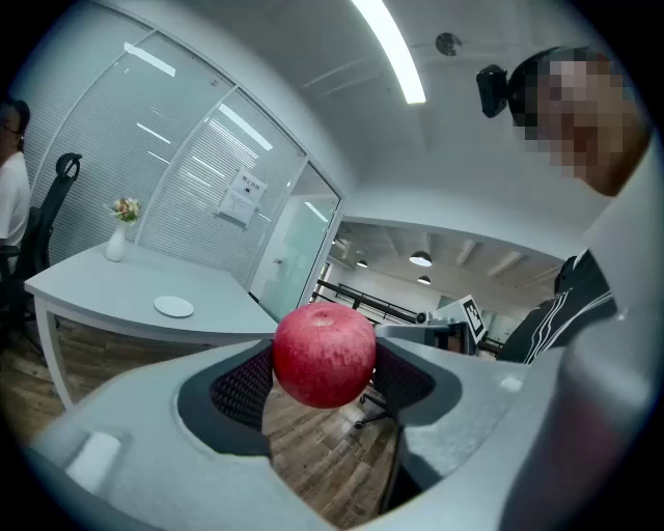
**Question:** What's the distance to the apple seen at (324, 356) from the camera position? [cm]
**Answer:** about 7.1 centimeters

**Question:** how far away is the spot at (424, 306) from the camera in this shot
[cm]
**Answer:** about 596.3 centimeters

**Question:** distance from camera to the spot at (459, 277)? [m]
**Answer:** about 5.621 meters

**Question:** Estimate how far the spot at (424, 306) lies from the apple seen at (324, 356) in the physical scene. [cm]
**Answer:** about 732.8 centimeters

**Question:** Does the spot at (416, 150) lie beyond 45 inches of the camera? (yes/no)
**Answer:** yes

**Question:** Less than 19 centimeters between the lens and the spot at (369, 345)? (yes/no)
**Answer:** yes

